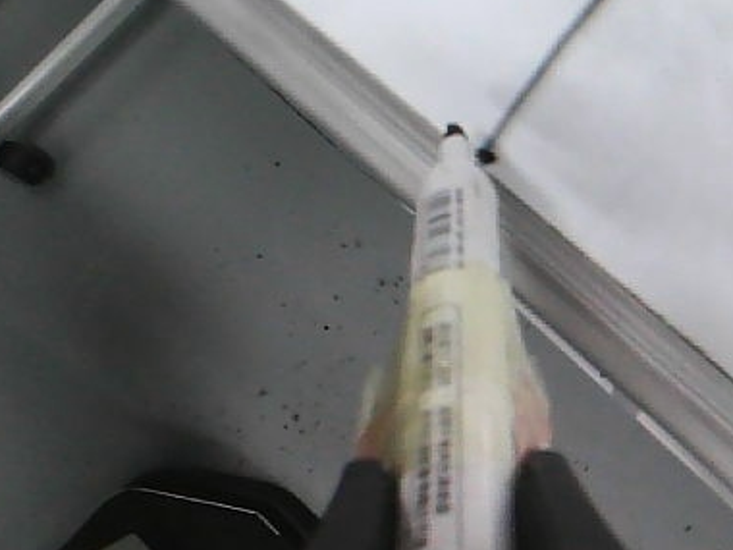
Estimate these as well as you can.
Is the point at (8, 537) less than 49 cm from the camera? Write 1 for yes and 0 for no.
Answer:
0
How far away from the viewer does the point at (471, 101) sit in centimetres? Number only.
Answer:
20.3
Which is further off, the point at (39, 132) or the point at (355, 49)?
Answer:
point at (39, 132)
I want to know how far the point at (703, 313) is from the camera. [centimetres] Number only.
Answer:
18.5
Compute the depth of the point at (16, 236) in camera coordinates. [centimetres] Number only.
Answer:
121.8
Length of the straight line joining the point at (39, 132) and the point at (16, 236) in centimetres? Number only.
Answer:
13.7
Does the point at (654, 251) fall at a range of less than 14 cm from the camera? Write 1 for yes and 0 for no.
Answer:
0
